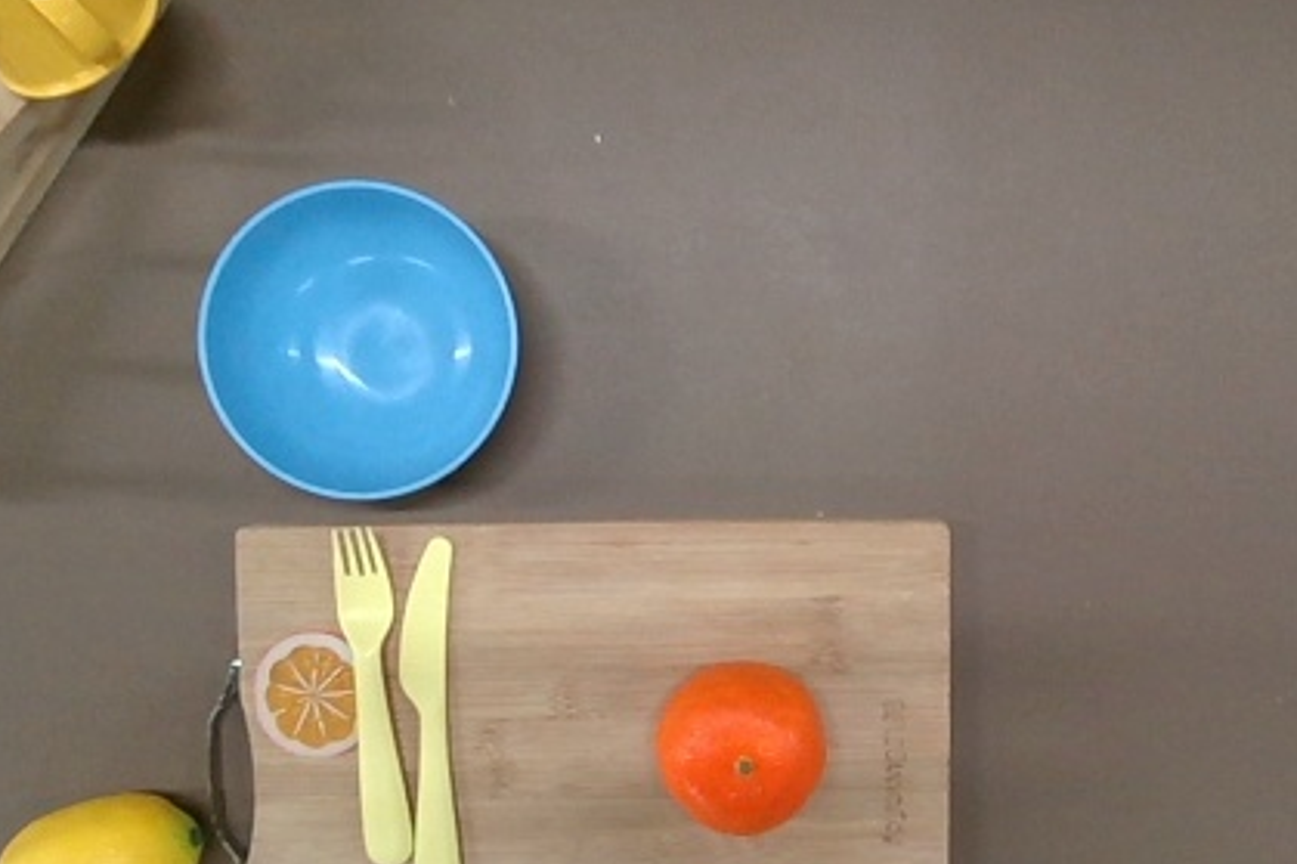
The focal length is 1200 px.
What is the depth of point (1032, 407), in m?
0.576
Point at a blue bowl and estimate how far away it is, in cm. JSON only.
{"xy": [354, 311], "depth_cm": 54.9}
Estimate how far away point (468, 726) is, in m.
0.561
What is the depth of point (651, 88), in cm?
56.5
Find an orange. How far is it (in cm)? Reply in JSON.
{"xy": [741, 738], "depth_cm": 50.6}
